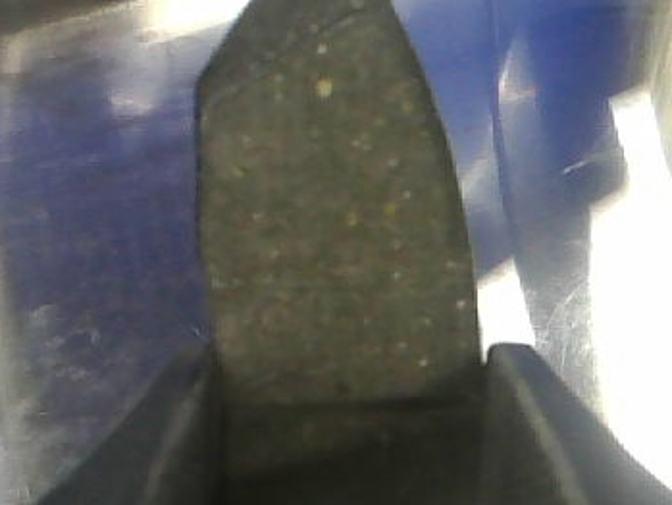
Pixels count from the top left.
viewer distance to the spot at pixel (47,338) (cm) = 39
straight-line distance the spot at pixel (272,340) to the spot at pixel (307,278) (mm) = 8
